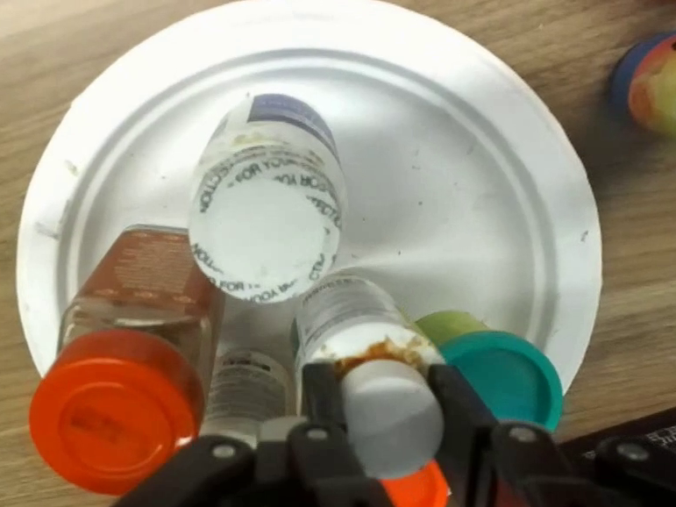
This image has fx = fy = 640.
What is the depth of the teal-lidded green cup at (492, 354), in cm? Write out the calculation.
Real size ≈ 5.5 cm
Edges: (454, 310), (556, 426)
Apparent size = sqrt((556 - 454)^2 + (426 - 310)^2) = 154 px
Depth = focal length * real size / apparent size = 640 * 5.5 / 154 = 22.9 cm
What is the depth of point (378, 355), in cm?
16.6
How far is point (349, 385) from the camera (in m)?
0.156
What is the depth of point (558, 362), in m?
0.250
